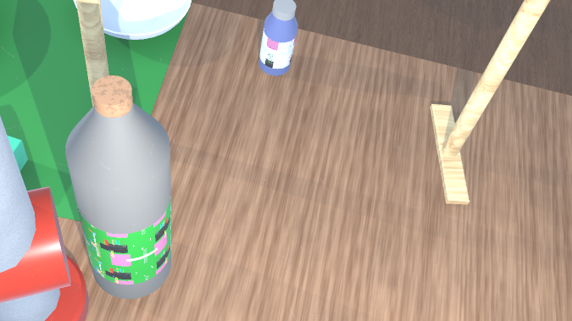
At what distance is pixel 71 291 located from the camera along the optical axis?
2.403 feet

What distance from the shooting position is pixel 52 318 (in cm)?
71.4

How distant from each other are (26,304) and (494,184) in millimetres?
601

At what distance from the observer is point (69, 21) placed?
985 mm

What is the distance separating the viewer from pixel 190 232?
0.828m

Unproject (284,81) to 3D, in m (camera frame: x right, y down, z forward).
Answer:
(-0.002, -0.112, 0.979)

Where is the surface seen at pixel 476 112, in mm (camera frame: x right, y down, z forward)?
(236, -60, 847)

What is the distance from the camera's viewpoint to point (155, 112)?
0.919 meters

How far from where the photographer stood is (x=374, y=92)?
39.00 inches

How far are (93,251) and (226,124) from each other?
0.941ft

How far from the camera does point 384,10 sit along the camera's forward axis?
82.64 inches

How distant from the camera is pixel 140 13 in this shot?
100.7 cm

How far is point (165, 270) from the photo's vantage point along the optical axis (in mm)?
770

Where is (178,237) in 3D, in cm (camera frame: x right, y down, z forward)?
(-12.7, 9.1, 82.2)
